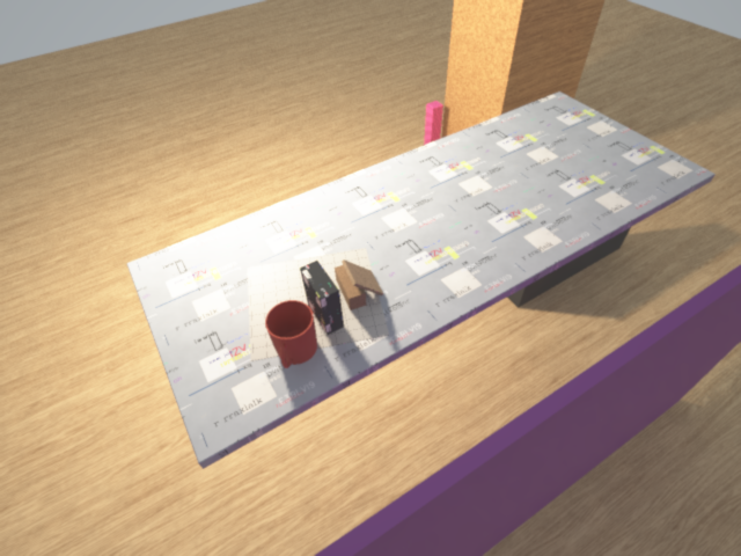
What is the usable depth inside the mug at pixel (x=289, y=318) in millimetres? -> Approx. 96 millimetres.
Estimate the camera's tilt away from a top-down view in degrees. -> Approx. 41 degrees.
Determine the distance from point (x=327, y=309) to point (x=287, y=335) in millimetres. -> Approx. 123 millimetres.
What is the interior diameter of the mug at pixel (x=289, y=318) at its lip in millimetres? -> Approx. 88 millimetres.
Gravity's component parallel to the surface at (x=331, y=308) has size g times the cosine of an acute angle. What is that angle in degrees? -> Approx. 0 degrees.
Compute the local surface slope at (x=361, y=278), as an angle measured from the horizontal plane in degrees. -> Approx. 46 degrees.
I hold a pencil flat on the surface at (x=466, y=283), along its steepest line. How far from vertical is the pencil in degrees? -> Approx. 90 degrees.
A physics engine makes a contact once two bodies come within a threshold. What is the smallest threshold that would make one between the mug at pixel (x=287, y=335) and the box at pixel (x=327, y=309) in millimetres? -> Approx. 21 millimetres.
